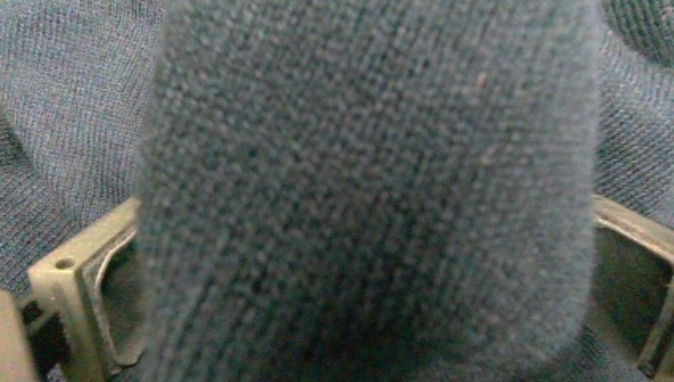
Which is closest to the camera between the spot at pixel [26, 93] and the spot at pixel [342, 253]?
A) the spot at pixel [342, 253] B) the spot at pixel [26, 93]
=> A
